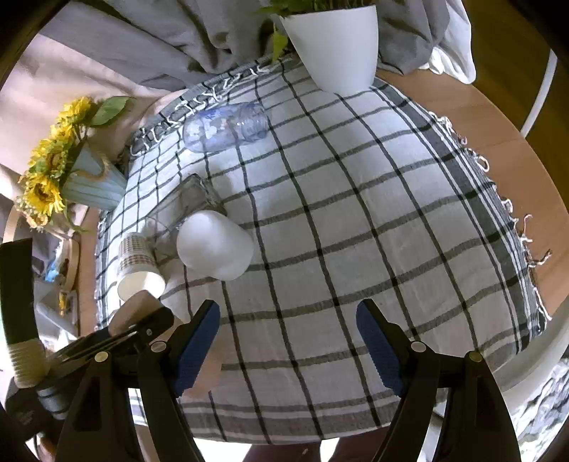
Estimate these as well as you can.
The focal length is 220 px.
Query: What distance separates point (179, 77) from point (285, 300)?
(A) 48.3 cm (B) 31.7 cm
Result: (A)
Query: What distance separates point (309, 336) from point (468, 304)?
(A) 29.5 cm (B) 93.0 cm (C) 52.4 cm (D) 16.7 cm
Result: (D)
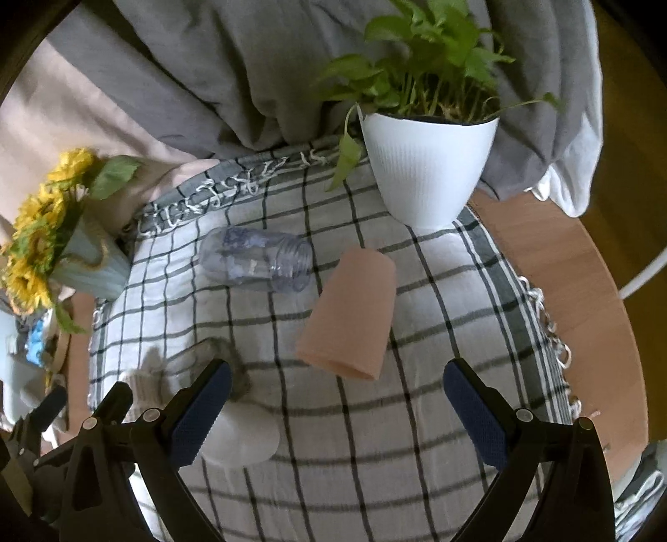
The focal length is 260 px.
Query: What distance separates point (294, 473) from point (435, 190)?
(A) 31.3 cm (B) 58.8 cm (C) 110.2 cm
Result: (A)
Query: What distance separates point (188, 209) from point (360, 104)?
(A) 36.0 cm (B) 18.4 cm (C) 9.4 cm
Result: (A)
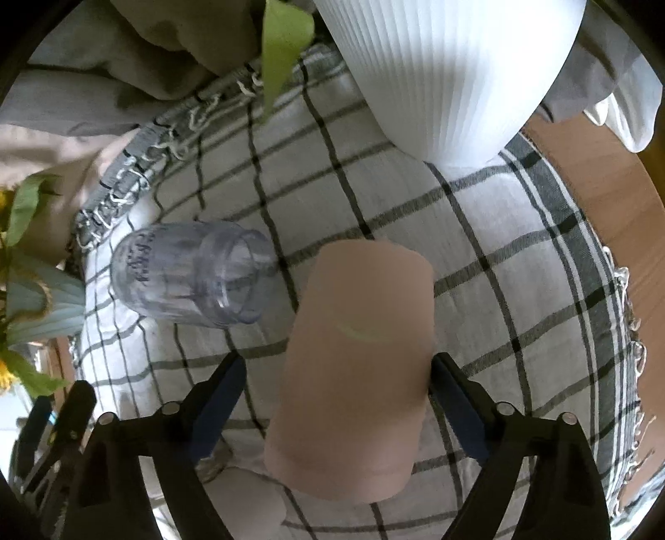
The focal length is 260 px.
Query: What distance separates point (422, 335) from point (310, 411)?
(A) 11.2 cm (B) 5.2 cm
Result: (B)
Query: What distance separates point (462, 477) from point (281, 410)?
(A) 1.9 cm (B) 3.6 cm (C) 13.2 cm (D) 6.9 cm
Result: (C)
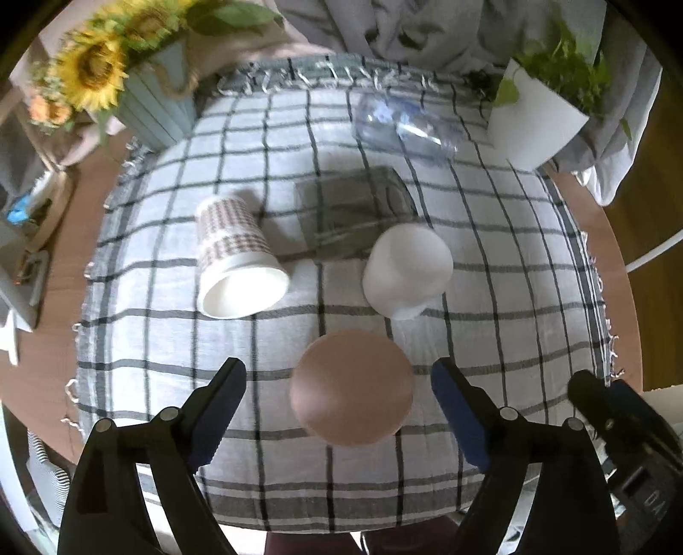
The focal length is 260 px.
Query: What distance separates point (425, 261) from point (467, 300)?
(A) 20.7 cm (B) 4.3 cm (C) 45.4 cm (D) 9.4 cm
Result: (D)
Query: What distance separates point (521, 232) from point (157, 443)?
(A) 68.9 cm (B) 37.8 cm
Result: (B)
